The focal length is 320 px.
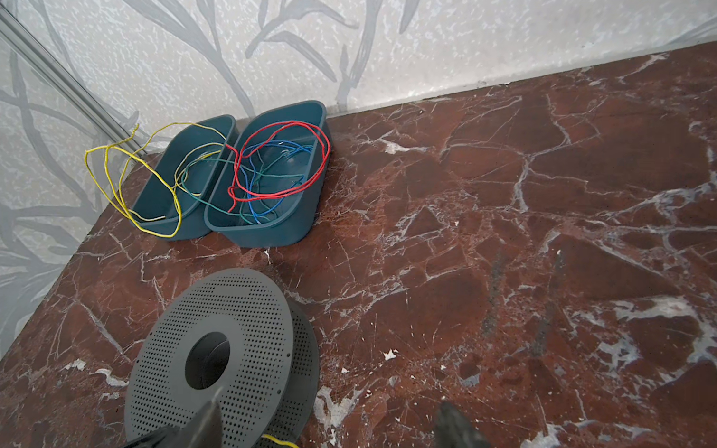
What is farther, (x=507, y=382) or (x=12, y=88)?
(x=12, y=88)

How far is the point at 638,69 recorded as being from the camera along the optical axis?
1.484ft

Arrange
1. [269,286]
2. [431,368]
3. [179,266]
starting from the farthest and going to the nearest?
[179,266] > [269,286] > [431,368]

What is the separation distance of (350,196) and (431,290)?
182mm

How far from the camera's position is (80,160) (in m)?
0.699

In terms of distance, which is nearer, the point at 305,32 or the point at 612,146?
the point at 612,146

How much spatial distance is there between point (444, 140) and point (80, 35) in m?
0.720

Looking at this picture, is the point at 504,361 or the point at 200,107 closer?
the point at 504,361

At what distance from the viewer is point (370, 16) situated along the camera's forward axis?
508 millimetres

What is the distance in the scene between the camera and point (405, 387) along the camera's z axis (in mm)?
312

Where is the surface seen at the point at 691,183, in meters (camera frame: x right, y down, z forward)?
(0.320, -0.036, 0.351)

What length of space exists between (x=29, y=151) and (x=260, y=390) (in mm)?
750

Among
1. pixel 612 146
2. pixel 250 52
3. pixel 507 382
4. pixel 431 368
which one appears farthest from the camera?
pixel 250 52

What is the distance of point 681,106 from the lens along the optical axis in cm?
40.4

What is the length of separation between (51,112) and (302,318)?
2.463 ft

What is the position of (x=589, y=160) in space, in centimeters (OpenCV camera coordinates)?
(25.8, -6.7, 39.8)

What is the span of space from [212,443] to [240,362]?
0.799 feet

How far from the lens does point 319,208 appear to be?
0.482 meters

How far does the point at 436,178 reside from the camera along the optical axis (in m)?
0.449

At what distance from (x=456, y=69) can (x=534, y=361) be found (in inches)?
17.01

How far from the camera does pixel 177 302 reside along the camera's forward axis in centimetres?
37.0

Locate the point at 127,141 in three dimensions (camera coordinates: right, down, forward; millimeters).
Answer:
(-606, -202, 785)

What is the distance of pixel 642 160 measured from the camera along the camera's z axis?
379 millimetres
